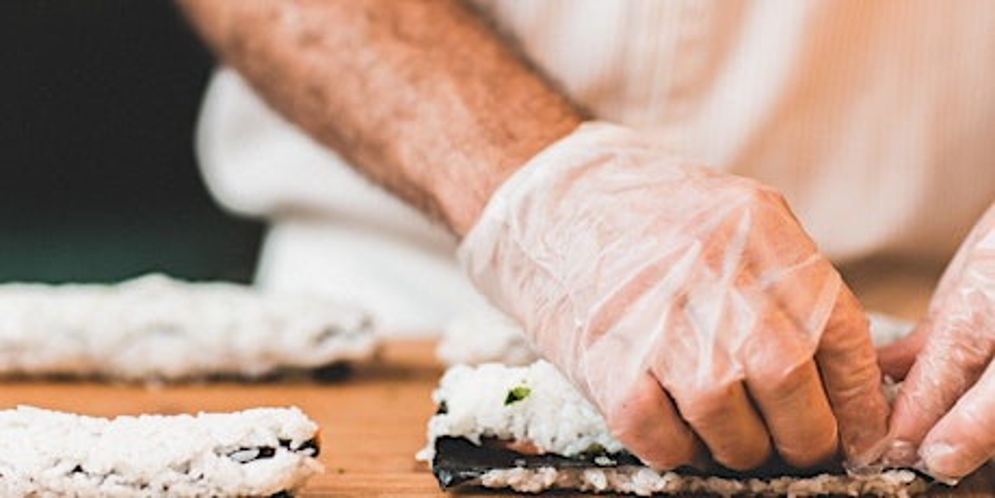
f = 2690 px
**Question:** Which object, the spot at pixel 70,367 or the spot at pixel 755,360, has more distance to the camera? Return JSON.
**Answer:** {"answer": "spot at pixel 70,367"}

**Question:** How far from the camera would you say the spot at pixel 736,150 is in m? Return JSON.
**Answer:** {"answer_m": 1.166}

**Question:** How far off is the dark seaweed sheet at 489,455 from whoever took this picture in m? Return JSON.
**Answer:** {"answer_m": 0.960}

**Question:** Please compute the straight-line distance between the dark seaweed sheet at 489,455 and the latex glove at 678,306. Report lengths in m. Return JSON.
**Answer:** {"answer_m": 0.094}

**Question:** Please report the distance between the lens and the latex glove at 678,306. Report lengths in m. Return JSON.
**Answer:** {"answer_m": 0.918}

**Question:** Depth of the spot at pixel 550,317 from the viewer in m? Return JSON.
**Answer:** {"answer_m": 0.976}

